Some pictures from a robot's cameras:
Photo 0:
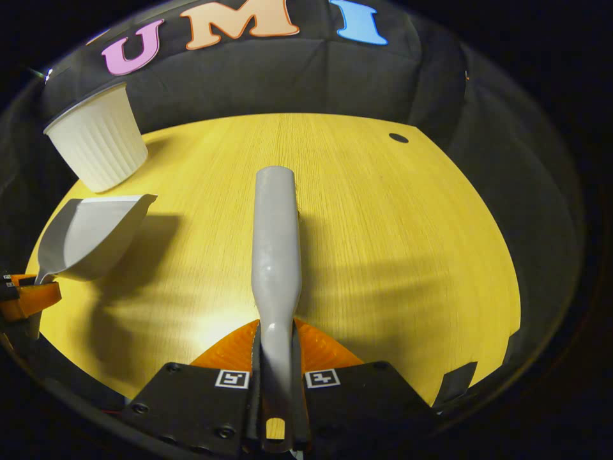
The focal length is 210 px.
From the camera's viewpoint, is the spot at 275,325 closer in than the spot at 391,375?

No

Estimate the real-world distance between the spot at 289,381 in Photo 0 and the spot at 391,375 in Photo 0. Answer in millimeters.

58

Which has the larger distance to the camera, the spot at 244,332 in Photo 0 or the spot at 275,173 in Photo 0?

spot at 275,173 in Photo 0

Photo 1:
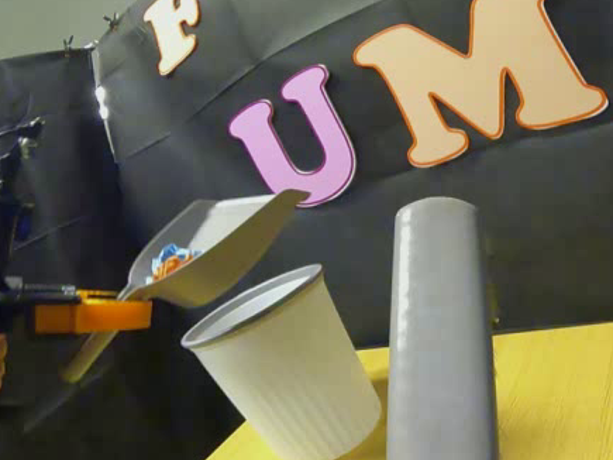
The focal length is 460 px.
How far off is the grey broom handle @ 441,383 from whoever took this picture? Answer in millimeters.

113

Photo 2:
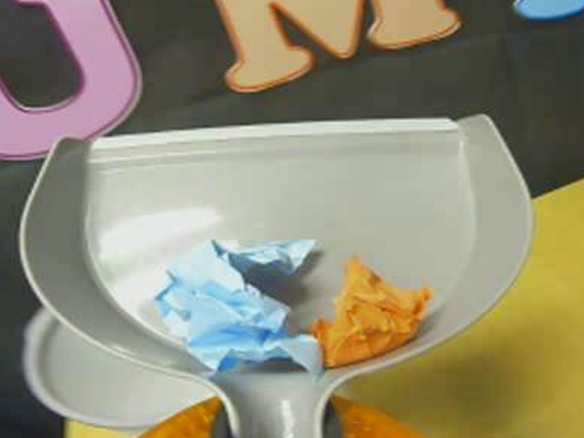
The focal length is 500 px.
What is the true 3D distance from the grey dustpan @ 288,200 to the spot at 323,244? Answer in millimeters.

25

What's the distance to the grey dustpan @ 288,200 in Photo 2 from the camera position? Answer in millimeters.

188

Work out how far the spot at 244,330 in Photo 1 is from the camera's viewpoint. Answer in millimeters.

529

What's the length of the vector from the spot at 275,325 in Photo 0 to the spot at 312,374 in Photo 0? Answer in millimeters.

43

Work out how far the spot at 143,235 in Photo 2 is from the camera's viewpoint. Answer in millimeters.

182

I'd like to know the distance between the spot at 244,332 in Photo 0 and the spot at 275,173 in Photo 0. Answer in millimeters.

134

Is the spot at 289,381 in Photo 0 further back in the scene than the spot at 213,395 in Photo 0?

Yes

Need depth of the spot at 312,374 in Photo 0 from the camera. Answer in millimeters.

71

